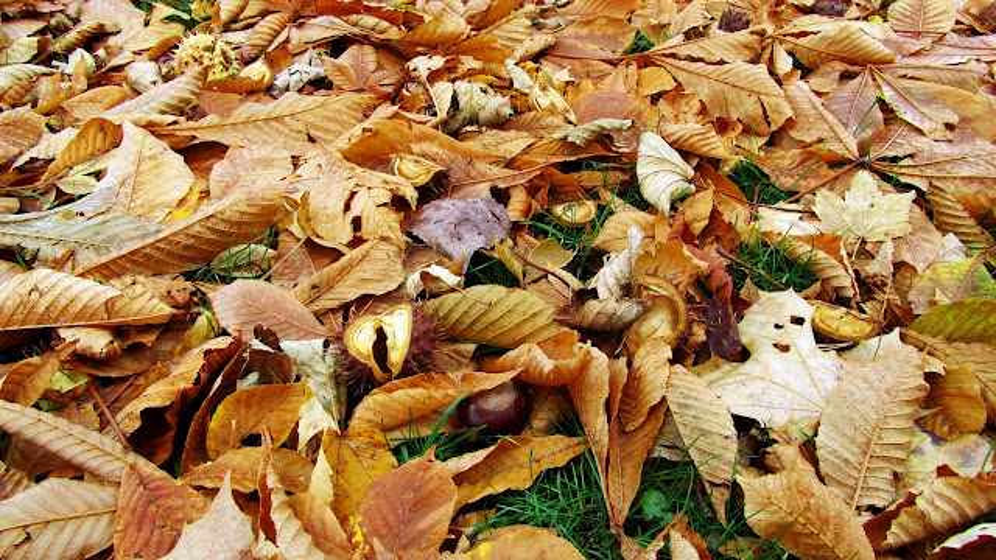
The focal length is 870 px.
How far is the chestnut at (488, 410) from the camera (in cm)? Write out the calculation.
Edges: (456, 407), (529, 407)
Actual size ~ 3.2 cm
Size in pixels = 529 - 456 = 73 px
Distance = focal length * actual size / size in pixels = 870 * 3.2 / 73 = 38.1 cm
